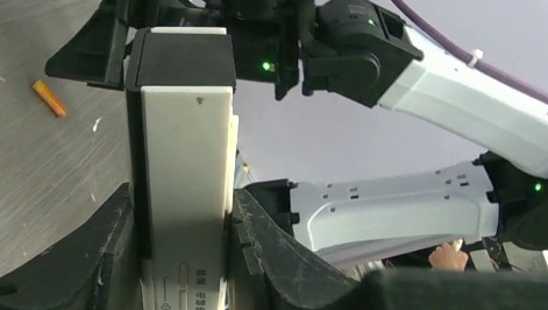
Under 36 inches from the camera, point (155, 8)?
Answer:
yes
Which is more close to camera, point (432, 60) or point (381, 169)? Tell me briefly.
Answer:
Point (432, 60) is closer.
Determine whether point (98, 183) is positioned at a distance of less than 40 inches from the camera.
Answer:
yes
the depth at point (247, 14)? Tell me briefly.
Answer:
14.6 inches from the camera.
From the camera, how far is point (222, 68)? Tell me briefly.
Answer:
4.0 inches from the camera.
